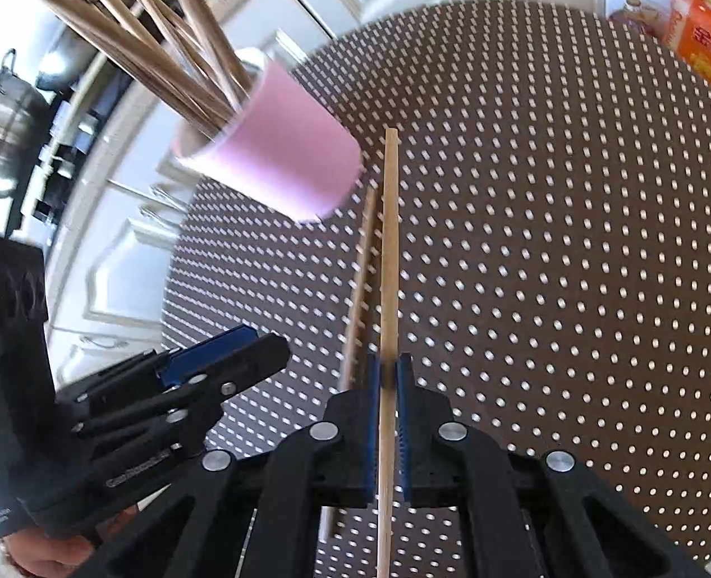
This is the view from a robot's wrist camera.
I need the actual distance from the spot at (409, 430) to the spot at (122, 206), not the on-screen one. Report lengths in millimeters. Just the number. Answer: 572
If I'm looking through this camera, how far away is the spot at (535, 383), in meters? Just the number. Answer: 0.160
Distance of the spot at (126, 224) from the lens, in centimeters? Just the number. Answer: 49.1
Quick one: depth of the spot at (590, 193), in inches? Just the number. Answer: 6.3
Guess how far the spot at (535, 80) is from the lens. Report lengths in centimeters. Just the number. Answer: 18.4
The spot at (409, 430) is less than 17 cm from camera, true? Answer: Yes
